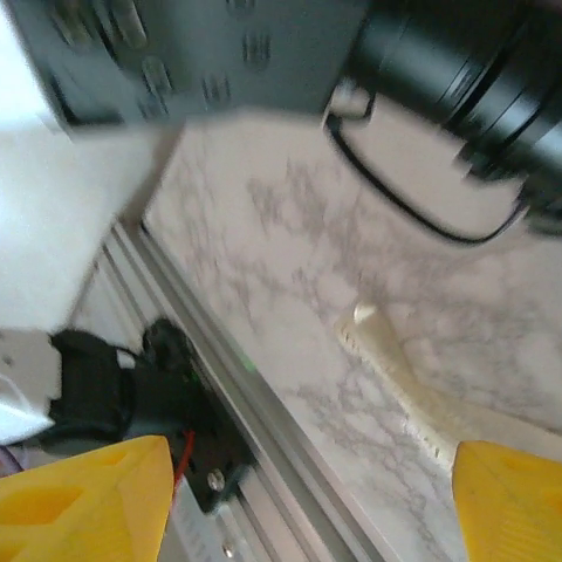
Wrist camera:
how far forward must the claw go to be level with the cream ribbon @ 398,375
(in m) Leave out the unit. 0.168
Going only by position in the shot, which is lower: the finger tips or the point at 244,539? the point at 244,539
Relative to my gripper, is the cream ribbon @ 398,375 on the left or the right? right
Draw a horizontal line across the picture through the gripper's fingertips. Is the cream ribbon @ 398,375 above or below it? above
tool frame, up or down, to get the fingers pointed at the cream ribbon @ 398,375 down
